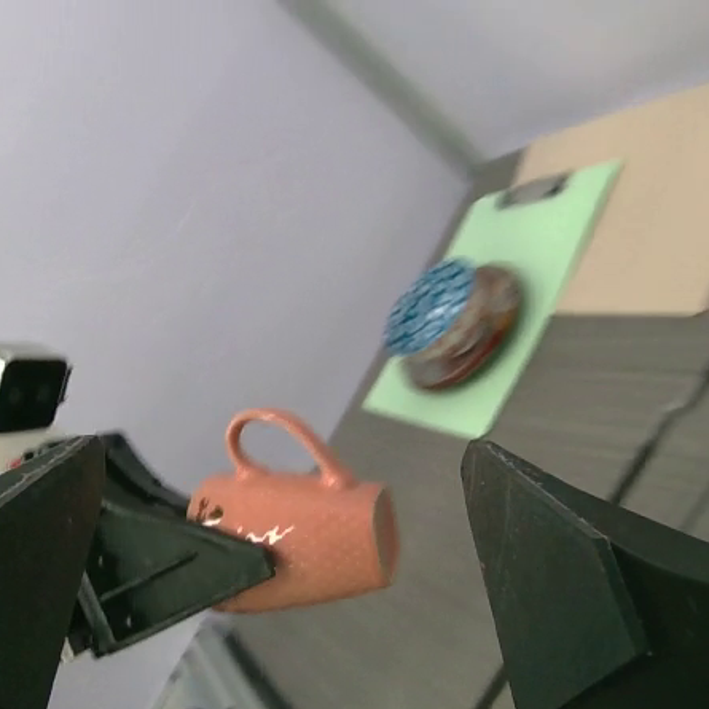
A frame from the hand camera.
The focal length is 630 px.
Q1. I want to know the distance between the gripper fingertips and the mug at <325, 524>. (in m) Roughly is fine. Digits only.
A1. 0.12

